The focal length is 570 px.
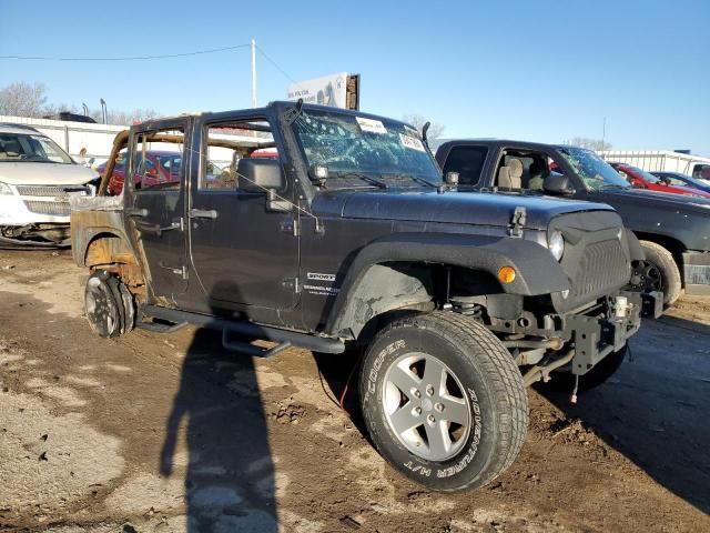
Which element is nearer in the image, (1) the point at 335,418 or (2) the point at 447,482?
(2) the point at 447,482

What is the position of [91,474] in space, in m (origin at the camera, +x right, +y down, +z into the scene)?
(-1.42, 1.12, 3.08)

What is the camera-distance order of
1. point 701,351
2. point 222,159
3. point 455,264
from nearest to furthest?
point 455,264
point 222,159
point 701,351

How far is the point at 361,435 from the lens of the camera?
362cm

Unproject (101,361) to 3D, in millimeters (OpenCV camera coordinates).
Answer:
(-2152, 805, 4863)

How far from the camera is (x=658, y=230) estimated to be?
643 centimetres

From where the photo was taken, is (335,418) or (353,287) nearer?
(353,287)

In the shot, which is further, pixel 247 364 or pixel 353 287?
pixel 247 364

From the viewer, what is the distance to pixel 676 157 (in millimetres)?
29922

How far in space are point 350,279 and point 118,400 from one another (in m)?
2.06

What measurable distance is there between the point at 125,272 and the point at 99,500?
2.86 m

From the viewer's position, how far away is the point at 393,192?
357cm

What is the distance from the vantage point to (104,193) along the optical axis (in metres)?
6.18

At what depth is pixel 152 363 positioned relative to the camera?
4.84 m

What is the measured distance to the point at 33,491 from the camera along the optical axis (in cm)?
291

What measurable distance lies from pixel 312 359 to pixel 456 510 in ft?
7.88

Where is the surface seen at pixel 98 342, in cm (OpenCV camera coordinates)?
(-240, 71, 536)

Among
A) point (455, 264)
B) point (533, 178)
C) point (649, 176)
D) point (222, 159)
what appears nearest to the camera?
point (455, 264)

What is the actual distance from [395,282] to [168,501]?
5.59 feet

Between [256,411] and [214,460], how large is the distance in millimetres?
690

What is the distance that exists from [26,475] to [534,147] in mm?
6117

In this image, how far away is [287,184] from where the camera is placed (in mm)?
3596

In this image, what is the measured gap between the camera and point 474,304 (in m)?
3.33
